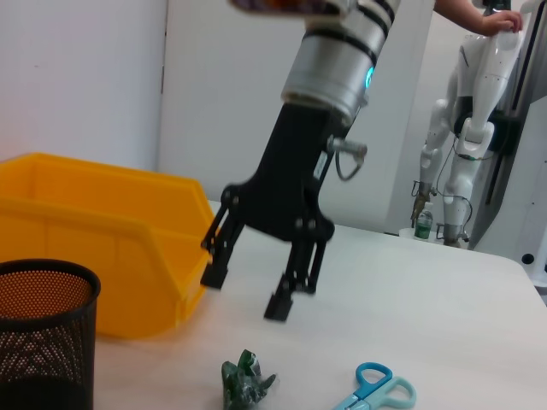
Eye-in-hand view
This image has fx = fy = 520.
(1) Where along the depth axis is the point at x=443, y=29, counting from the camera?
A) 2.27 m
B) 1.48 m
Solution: A
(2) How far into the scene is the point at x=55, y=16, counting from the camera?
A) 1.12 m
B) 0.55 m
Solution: B
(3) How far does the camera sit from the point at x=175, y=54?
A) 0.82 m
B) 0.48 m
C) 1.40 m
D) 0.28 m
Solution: A
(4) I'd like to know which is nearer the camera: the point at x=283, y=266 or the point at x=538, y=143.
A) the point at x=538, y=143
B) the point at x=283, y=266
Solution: B
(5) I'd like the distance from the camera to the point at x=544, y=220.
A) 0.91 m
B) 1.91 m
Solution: B
